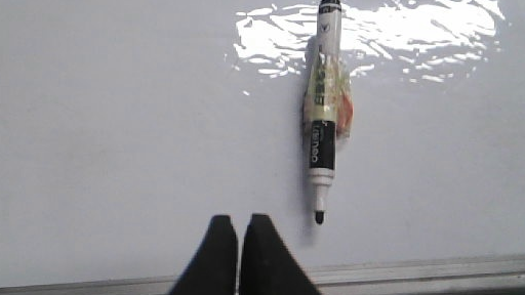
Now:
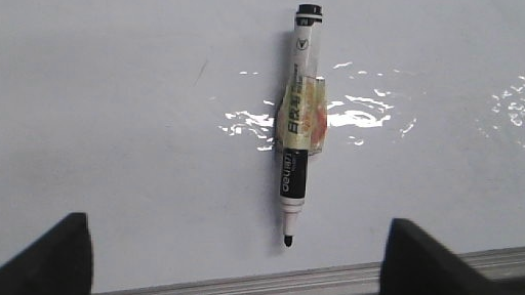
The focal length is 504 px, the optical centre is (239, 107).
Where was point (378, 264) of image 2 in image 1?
[419, 262]
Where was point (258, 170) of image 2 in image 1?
[287, 157]
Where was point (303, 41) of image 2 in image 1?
[325, 25]
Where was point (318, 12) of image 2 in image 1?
[338, 3]
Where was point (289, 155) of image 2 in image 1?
[317, 126]
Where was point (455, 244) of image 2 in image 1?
[501, 244]
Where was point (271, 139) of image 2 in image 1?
[298, 127]
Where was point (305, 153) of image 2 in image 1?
[332, 125]
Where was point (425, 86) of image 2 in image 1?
[444, 85]
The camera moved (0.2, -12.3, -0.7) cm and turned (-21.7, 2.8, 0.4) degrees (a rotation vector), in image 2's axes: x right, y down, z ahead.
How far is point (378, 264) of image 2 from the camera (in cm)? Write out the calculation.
Match in image 1: (419, 262)
Lens distortion: small
Without the rotation = (419, 262) rotated by (21.7, -2.8, -0.4) degrees = (385, 64)
Shift in y = 64 - 264 = -200 px
Pixels from centre = 64 - 107 = -43 px
Depth = (focal length * move down - pixels from centre * move ahead) / shift = (504 * (-12.3) - (-43) * (-0.7)) / (-200) = (-6199.2 - 30.1) / (-200) = -6229.3 / (-200) = 31.1 cm
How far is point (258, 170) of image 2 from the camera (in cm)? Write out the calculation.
Match in image 1: (287, 157)
Lens distortion: small
Without the rotation = (287, 157) rotated by (21.7, -2.8, -0.4) degrees = (263, -38)
Shift in y = -38 - 170 = -208 px
Pixels from centre = -38 - 107 = -145 px
Depth = (focal length * move down - pixels from centre * move ahead) / shift = (504 * (-12.3) - (-145) * (-0.7)) / (-208) = (-6199.2 - 101.5) / (-208) = -6300.7 / (-208) = 30.3 cm
